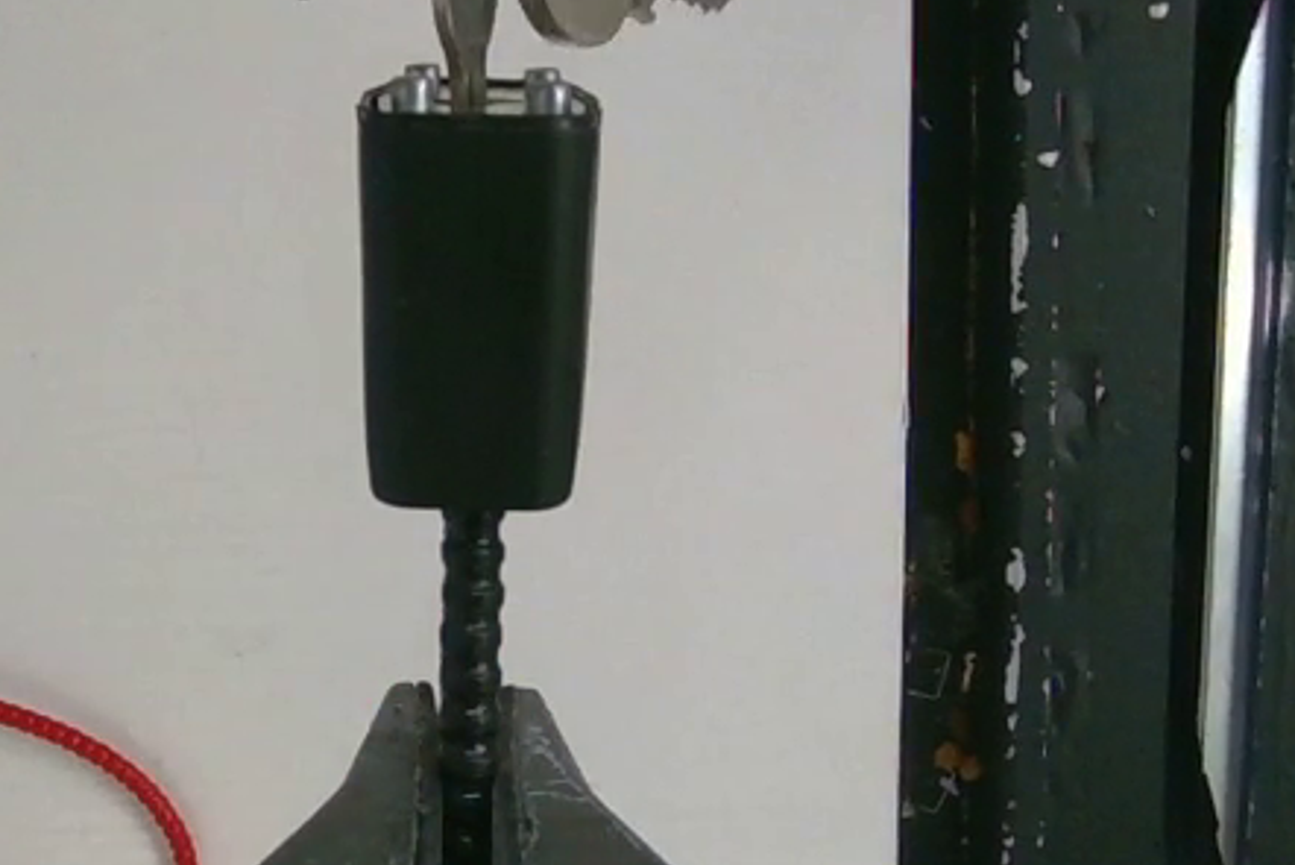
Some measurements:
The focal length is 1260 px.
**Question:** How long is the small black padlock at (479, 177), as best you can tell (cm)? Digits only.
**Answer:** 3.0

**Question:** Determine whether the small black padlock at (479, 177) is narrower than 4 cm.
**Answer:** Yes

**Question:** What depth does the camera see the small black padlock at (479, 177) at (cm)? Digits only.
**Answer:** 9.2

